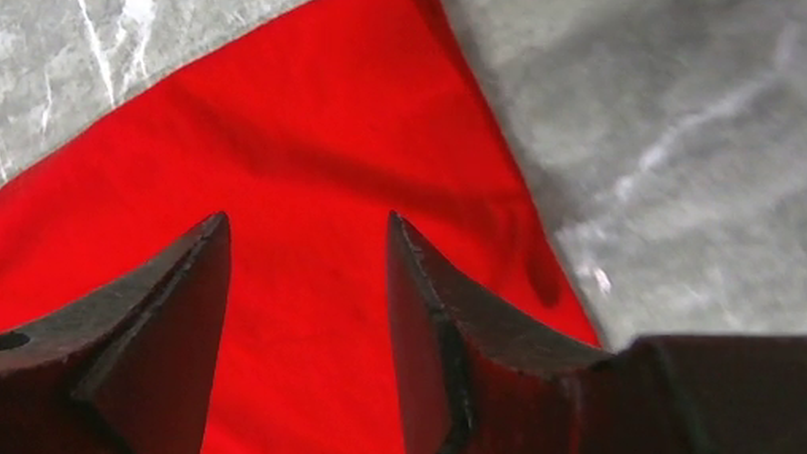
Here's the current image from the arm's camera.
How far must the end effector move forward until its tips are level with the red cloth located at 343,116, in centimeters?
6.1 cm
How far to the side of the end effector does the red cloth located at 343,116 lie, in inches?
right: 0.4 in
